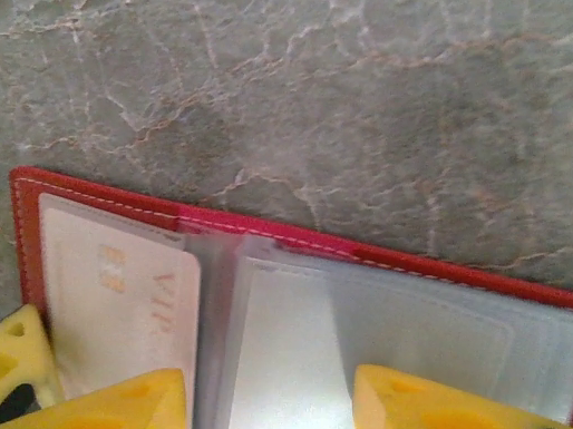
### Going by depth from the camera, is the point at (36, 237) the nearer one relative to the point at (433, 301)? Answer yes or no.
no

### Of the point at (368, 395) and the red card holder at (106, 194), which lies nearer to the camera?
the point at (368, 395)

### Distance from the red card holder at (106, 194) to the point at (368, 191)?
6.9 centimeters

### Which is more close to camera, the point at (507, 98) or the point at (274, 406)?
the point at (507, 98)

